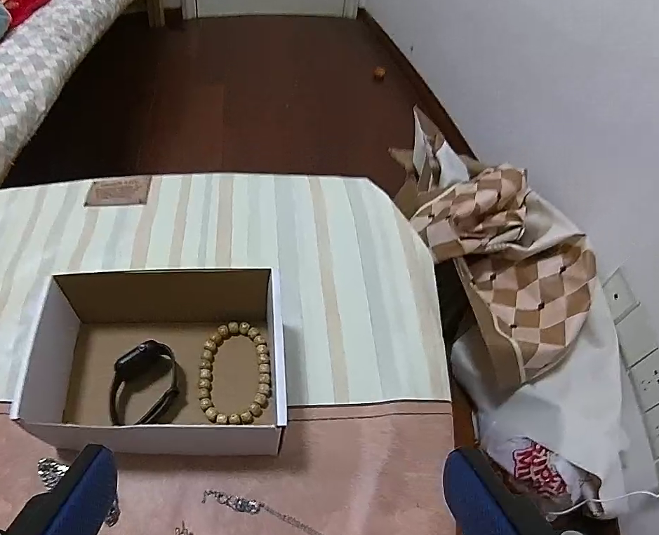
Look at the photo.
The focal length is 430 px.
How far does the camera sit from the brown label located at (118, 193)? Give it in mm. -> 447mm
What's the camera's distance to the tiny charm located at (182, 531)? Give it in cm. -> 25.0cm
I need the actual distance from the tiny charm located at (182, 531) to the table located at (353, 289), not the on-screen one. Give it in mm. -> 257mm
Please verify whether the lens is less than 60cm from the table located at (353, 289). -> yep
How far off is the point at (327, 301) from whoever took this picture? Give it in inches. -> 15.5in
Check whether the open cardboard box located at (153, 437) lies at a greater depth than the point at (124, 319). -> nope
